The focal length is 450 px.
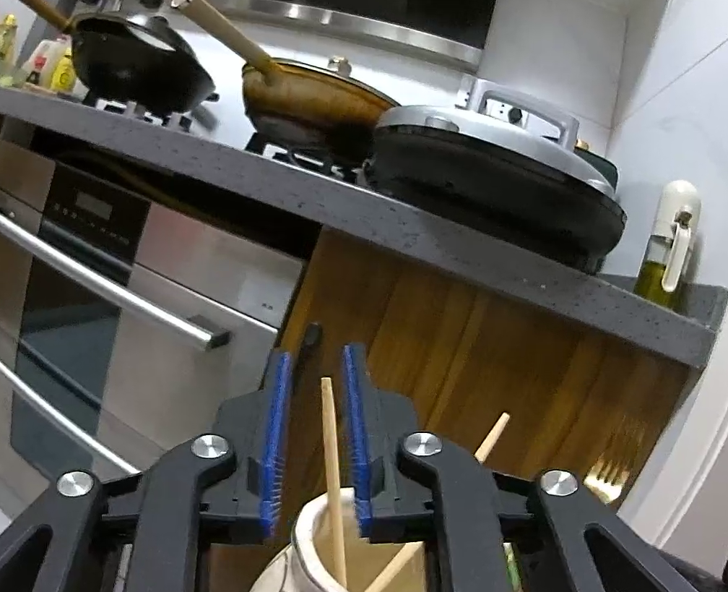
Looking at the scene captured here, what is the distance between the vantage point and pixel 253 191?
416mm

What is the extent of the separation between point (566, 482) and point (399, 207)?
34.5 cm

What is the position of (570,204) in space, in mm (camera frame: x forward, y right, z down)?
(358, 184, -76)

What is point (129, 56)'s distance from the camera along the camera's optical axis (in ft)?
2.277

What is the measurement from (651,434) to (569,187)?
0.290 metres

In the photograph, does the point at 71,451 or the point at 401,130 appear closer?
the point at 401,130

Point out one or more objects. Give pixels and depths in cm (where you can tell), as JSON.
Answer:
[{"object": "electric griddle", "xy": [495, 178], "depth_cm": 36.0}, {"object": "steel oven", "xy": [119, 309]}, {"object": "oil bottle", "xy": [668, 243], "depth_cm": 41.1}, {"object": "grey countertop", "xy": [393, 215], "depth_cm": 39.8}]

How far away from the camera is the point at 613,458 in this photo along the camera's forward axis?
41.2 cm

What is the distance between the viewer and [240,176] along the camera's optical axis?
0.416 meters

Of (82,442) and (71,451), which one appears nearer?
(82,442)

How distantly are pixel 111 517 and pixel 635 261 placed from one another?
747 millimetres

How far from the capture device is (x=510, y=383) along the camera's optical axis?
1.392ft

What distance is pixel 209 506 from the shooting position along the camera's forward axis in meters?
0.068

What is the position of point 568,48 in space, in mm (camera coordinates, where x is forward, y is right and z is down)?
(883, 517, -584)

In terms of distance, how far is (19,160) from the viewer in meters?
0.495

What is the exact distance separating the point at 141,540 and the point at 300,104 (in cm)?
64.7

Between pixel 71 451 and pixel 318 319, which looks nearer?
pixel 318 319

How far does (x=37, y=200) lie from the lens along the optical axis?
492 mm
